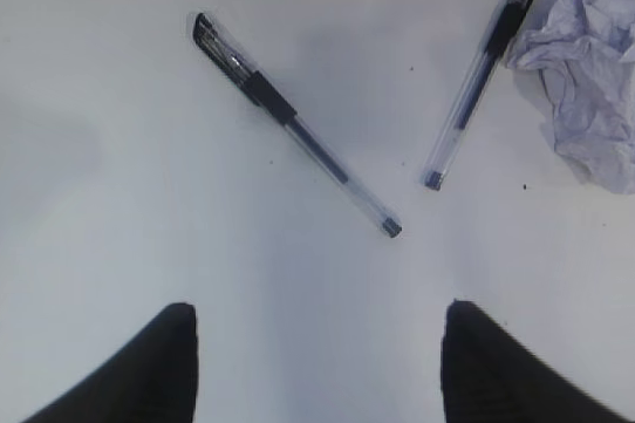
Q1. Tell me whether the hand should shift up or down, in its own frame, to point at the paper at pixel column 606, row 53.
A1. To aim directly at the paper at pixel column 606, row 53, the end effector must shift, in its own frame, up.

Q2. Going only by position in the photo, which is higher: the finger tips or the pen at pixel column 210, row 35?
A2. In the photo, the pen at pixel column 210, row 35 appears higher than the finger tips.

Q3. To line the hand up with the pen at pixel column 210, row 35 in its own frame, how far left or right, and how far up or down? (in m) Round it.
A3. The sideways and vertical offset from the gripper's axis to the pen at pixel column 210, row 35 is 0.05 m to the left and 0.04 m up.

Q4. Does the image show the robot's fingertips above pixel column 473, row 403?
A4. Yes.

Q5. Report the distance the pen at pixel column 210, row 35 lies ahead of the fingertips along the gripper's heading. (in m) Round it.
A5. I'd say 0.20 m.

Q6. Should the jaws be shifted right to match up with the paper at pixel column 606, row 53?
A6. yes

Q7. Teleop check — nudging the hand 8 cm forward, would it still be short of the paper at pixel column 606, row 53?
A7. yes

